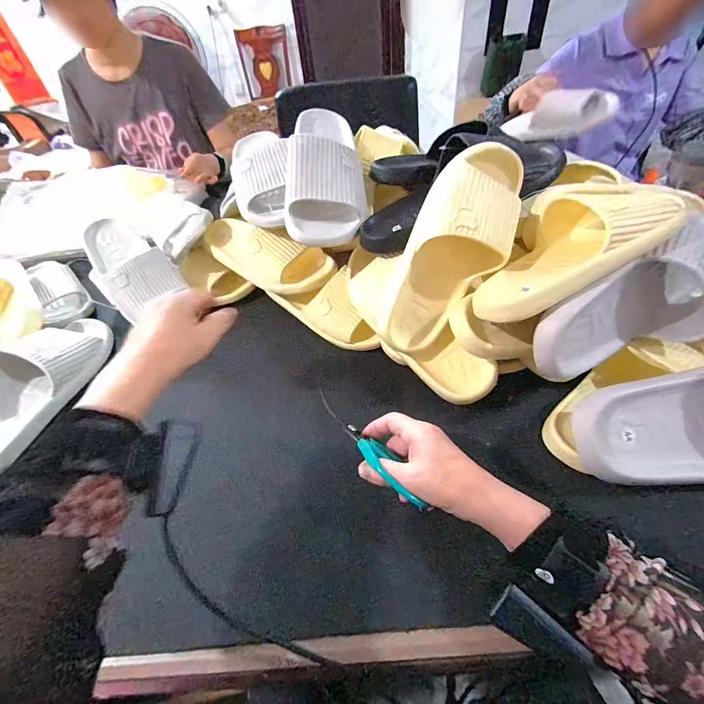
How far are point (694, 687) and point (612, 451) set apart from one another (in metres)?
0.163

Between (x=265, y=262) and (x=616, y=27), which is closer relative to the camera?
(x=265, y=262)

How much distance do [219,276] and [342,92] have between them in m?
1.031

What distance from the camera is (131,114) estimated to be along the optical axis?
42.12 inches

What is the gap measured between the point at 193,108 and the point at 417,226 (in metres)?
1.077

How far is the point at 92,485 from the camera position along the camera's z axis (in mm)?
229

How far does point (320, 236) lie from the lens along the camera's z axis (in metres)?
0.473

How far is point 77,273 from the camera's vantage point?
68.9 cm

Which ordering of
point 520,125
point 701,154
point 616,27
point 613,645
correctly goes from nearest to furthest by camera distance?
point 613,645
point 701,154
point 520,125
point 616,27

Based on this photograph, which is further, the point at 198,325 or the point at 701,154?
the point at 701,154

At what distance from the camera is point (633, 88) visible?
43.43 inches

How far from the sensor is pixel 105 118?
1.073m

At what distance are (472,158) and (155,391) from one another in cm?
38.2

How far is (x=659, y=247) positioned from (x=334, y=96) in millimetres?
1271

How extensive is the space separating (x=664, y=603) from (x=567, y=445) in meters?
0.141

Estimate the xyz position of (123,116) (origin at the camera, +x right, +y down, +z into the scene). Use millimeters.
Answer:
(-690, -711, 1072)

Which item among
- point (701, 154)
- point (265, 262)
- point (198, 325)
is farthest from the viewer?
point (701, 154)

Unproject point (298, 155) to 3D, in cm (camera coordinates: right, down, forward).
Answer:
(-7.0, -25.6, 46.4)

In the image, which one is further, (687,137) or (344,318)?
(687,137)

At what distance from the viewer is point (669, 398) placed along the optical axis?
0.340m

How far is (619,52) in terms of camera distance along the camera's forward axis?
3.349 feet

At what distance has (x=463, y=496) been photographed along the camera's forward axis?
28.5 cm

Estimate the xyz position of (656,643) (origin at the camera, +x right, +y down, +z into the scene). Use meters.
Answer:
(0.200, 0.191, 0.233)
